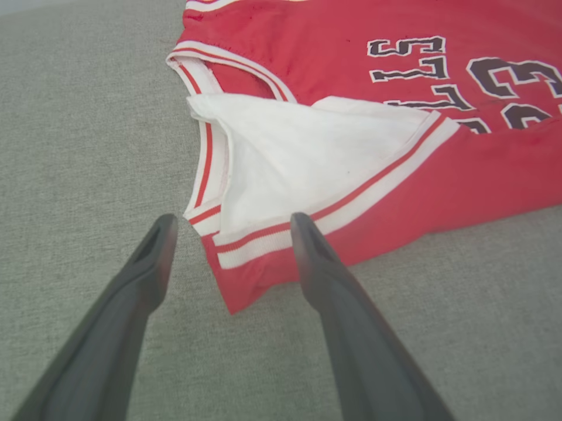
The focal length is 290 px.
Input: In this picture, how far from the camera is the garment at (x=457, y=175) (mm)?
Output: 178 mm
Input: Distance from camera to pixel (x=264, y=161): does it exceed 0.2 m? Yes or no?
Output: No
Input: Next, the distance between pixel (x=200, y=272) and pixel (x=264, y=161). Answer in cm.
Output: 7.1 cm
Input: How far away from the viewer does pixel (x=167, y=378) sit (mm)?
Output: 134 mm
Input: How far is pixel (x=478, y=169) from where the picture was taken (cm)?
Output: 18.5 cm
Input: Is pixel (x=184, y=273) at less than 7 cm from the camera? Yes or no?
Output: No
